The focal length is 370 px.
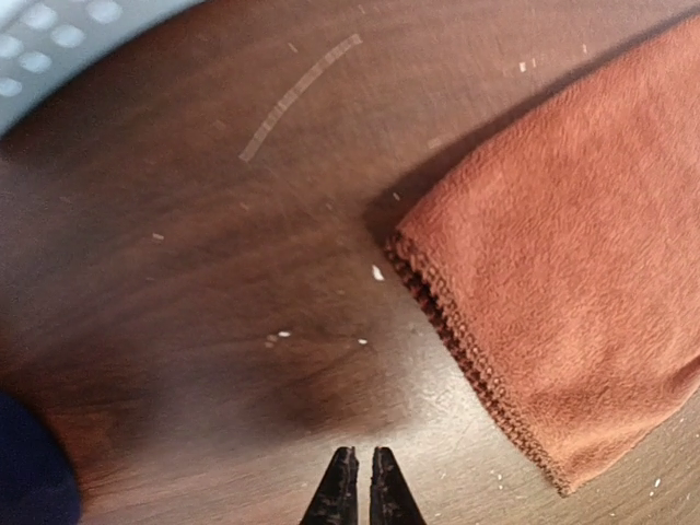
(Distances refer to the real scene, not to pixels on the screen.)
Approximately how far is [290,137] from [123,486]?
0.154 meters

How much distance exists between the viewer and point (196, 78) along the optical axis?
0.103 meters

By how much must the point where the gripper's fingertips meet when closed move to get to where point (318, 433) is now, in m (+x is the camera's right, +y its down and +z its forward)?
(-0.015, 0.001, 0.024)

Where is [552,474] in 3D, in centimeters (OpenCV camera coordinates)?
(7.9, 8.2, 12.0)

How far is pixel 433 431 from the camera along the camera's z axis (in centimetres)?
11.9

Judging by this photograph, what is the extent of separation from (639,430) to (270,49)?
0.210 metres

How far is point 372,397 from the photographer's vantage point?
4.57 inches

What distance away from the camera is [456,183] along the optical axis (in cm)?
10.1

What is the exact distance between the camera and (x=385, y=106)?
0.351 feet

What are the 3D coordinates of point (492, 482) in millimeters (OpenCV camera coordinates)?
(53, 82, 123)

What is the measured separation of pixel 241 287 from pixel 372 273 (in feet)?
0.134

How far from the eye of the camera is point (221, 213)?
0.108 metres

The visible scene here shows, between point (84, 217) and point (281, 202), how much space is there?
7.4 cm

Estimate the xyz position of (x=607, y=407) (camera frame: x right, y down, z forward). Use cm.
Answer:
(9.6, 5.1, 11.3)

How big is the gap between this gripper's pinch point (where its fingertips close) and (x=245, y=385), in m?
0.047

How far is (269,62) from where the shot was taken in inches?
4.08

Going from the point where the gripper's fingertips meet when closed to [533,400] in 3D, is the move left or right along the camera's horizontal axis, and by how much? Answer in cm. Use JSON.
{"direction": "right", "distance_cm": 6.0}

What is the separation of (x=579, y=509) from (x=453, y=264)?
14.1 cm

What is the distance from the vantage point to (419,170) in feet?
0.360

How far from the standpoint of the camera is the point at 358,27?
0.340 ft

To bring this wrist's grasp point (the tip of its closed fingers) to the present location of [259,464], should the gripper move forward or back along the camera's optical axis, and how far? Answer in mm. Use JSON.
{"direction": "forward", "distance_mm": 24}

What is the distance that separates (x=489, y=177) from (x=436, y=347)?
5.6 centimetres
